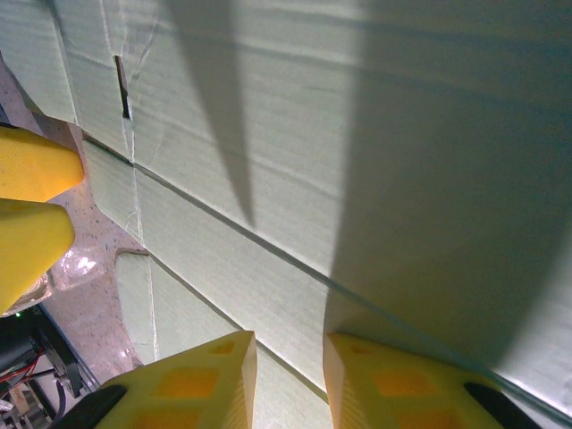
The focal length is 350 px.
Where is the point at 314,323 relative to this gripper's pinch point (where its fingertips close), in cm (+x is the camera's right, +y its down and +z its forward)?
(0.6, -0.6, 0.2)

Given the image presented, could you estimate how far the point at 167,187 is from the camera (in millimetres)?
121

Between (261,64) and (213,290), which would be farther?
(213,290)

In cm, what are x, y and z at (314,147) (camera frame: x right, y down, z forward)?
(0.6, -1.5, 7.6)

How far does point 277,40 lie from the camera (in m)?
0.073

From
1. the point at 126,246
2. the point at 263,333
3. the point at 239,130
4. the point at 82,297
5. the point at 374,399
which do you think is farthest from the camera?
the point at 82,297

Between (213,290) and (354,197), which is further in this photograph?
(213,290)

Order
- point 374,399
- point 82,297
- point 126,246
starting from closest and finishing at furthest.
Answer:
point 374,399, point 126,246, point 82,297

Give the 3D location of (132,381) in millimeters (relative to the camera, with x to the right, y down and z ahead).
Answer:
(-29, 31, 65)

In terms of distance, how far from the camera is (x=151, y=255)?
0.149 meters

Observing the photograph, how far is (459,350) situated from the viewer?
69 millimetres

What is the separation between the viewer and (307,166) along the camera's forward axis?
0.258ft

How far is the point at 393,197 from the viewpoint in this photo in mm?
68

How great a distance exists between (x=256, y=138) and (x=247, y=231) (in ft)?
0.091

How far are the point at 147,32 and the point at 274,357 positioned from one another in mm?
106

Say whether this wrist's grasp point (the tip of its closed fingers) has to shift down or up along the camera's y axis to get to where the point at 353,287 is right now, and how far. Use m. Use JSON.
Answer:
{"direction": "up", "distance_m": 0.019}

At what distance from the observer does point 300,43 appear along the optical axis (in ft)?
0.228

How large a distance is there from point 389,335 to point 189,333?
10.0 centimetres

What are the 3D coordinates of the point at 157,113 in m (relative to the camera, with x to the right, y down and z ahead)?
(-0.041, -0.033, 0.111)

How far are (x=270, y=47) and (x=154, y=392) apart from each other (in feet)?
0.235

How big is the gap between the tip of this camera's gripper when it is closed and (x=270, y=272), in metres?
0.021

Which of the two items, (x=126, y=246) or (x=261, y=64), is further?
(x=126, y=246)

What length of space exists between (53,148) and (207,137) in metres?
0.107

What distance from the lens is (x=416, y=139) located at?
61 mm

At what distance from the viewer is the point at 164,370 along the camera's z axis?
0.069 m

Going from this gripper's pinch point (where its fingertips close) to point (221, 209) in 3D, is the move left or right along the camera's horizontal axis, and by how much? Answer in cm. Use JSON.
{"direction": "left", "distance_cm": 2.1}
